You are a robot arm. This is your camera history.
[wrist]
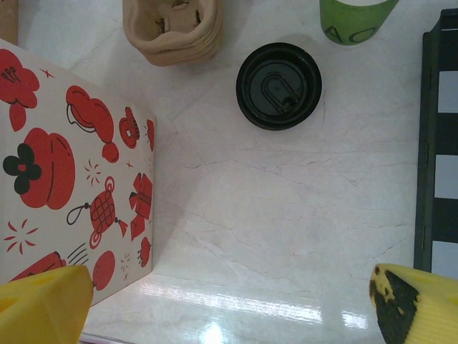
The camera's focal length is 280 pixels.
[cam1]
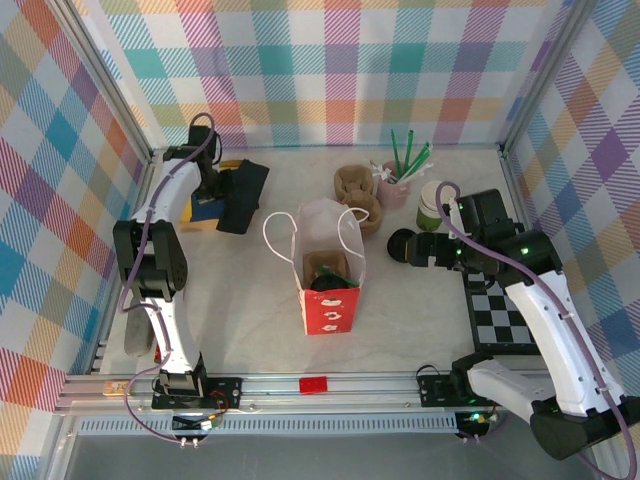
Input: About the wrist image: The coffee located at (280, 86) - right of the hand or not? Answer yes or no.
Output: yes
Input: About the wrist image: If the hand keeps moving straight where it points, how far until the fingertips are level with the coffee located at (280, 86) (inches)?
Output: Something like 10.2 in.
